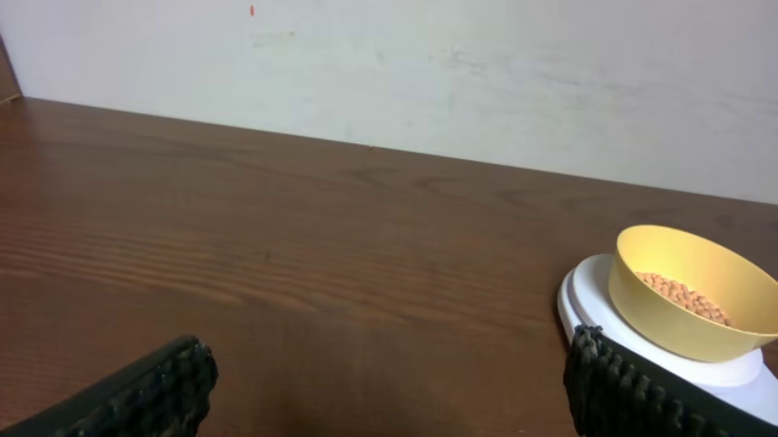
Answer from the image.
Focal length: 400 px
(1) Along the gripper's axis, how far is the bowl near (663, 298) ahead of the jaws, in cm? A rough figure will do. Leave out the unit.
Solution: 14
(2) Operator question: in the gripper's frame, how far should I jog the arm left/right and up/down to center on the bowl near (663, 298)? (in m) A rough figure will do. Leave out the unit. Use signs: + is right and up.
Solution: (0.18, -0.09)
